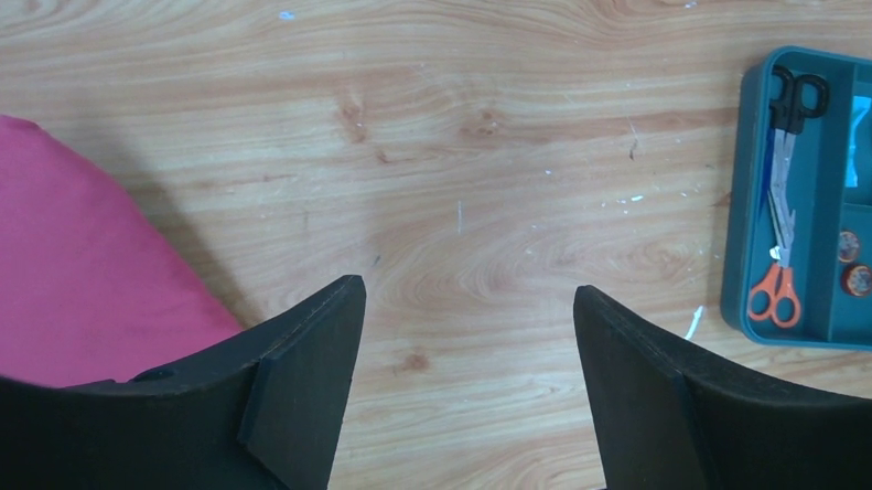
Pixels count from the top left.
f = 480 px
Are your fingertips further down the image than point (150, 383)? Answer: no
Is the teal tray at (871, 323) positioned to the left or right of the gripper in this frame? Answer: right
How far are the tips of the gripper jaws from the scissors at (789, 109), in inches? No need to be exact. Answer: 14
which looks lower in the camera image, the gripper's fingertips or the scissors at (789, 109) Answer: the gripper's fingertips
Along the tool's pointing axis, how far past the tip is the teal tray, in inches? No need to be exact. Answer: 4
